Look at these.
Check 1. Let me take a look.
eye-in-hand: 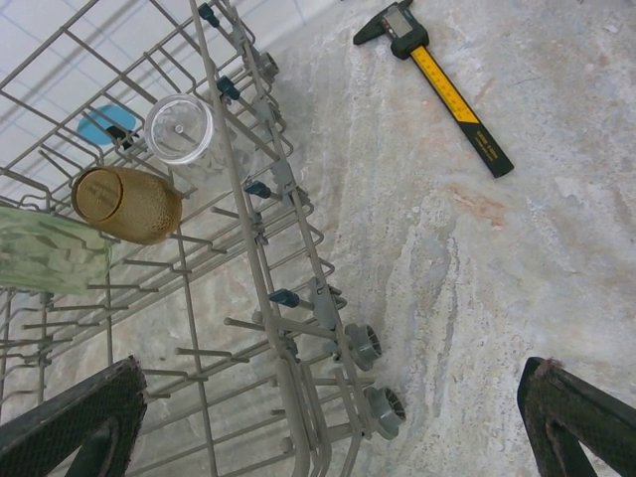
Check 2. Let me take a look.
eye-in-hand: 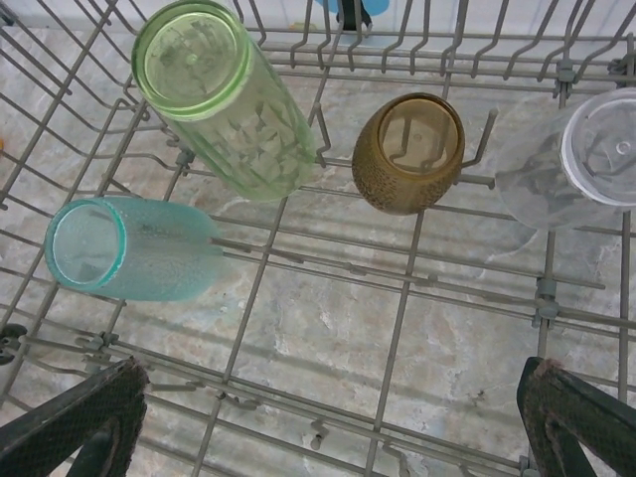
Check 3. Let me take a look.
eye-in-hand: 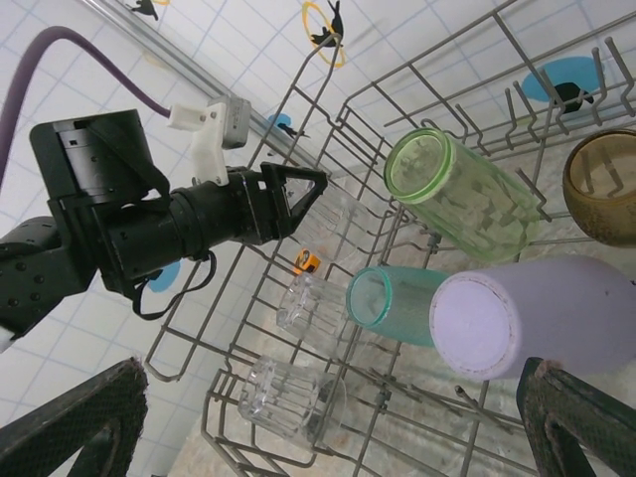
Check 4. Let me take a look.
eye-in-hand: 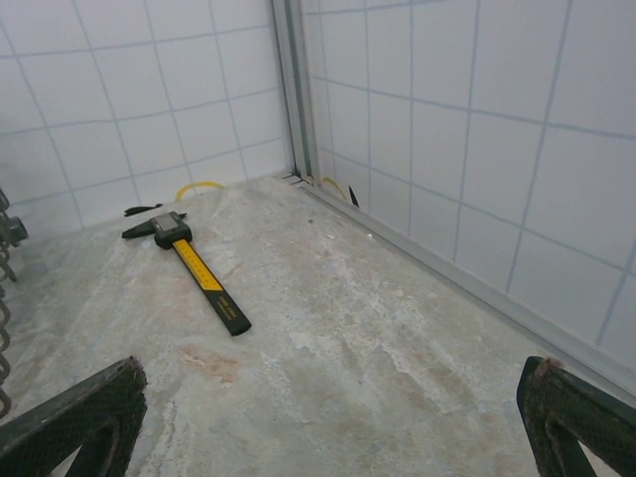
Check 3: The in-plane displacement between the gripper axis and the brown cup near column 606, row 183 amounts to 17.1 centimeters right and 0.0 centimeters up.
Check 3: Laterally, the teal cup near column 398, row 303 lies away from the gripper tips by 5.9 centimeters right.
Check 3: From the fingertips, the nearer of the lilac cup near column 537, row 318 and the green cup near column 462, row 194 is the lilac cup.
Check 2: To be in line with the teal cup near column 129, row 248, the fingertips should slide 11.3 centimeters left.
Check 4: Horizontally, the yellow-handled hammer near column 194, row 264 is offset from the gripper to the left.
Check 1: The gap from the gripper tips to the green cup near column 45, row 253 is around 38.1 centimeters.
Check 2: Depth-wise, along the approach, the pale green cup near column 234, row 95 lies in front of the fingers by 13.3 centimeters.
